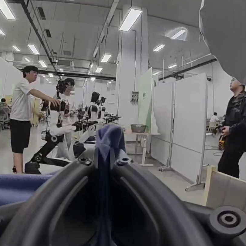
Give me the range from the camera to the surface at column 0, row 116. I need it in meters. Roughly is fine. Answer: 5.5 metres
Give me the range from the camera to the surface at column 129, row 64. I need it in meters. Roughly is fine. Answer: 6.2 metres
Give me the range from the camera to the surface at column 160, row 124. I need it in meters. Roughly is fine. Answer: 3.9 metres
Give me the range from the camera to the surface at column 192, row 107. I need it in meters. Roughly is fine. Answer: 2.8 metres
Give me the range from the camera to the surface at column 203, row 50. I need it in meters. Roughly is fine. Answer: 8.2 metres
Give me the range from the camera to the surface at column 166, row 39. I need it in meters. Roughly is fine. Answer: 7.6 metres
